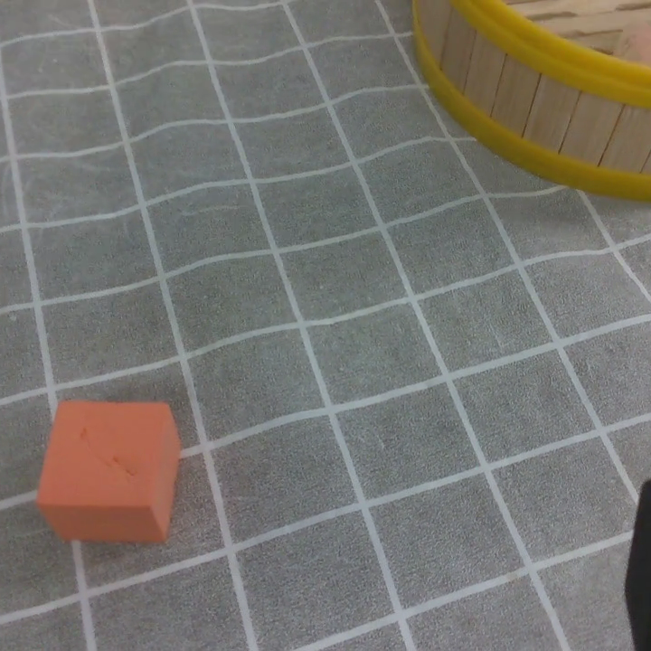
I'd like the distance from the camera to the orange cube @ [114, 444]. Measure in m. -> 0.258 metres
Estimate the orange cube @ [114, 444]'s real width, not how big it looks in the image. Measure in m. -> 0.042 metres
